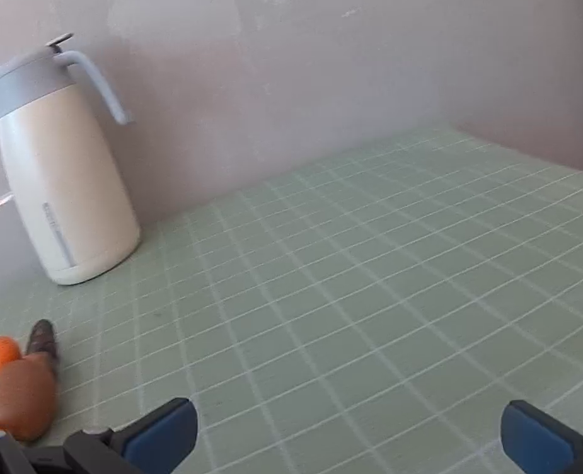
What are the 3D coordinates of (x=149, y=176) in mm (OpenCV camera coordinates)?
(-193, -84, 610)

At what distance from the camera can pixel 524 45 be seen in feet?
2.304

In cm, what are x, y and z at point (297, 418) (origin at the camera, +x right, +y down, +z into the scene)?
(0.2, 9.5, 23.4)

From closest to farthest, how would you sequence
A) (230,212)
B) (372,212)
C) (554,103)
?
(372,212) → (230,212) → (554,103)

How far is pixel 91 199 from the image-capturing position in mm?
484

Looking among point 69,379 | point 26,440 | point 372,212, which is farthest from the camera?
point 372,212

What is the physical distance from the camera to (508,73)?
71.3 centimetres

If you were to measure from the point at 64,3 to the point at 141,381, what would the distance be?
1.622 feet

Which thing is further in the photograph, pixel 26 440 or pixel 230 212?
pixel 230 212

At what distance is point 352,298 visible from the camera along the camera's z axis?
0.325 m

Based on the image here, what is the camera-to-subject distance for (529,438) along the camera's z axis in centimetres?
9.7

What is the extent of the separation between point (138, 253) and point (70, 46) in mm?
291

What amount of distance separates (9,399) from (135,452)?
0.236 m

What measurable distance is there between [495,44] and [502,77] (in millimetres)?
60

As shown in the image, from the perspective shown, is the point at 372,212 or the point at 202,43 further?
the point at 202,43

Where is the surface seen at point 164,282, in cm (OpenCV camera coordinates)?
(-12.2, 4.1, 43.6)

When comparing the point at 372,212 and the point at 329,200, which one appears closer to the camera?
the point at 372,212

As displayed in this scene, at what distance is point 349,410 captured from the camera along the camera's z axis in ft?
0.751

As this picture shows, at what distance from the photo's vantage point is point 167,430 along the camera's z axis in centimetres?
10.9

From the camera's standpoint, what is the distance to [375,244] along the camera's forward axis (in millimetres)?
389

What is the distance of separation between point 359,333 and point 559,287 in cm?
13.3

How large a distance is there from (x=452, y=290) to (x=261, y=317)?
136 mm

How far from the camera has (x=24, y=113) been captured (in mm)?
435
